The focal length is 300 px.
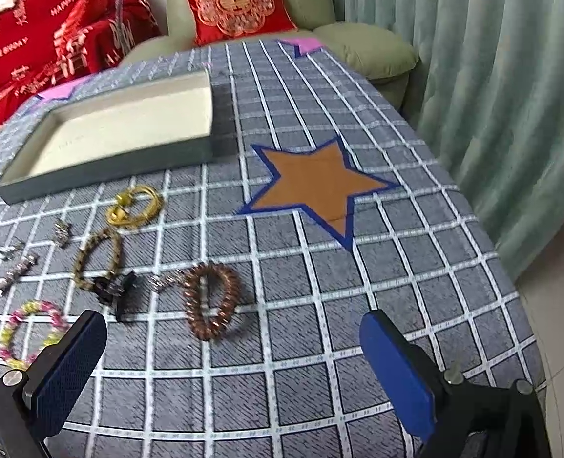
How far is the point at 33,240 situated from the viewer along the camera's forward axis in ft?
0.768

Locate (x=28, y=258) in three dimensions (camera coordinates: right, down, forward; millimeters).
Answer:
(-245, 30, 216)

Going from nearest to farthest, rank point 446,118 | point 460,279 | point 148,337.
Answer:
point 148,337 → point 460,279 → point 446,118

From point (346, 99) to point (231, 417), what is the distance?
41.4cm

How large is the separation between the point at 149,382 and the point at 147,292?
0.071m

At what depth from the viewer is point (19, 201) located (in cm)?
26.9

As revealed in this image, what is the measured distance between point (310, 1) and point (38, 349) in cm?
147.9

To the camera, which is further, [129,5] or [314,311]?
[129,5]

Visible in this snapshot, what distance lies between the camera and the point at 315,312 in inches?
7.97

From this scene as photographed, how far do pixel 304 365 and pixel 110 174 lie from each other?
26.6 cm

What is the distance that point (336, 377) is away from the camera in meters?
0.174

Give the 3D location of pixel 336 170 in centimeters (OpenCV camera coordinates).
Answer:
(5.6, -5.9, 29.9)

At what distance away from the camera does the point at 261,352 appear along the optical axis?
183 millimetres

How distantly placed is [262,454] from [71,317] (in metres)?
0.175

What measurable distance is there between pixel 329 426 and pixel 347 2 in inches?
61.51

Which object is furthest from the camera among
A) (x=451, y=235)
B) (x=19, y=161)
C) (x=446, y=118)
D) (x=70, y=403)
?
(x=446, y=118)

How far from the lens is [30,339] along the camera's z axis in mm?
169

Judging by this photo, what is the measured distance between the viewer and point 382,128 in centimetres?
35.5

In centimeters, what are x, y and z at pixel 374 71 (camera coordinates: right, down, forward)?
(30.2, -47.4, 80.3)

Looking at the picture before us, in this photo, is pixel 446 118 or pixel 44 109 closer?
pixel 44 109

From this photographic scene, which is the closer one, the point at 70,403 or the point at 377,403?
the point at 70,403

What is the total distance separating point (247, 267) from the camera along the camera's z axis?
224mm

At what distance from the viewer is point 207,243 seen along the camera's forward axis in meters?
0.236
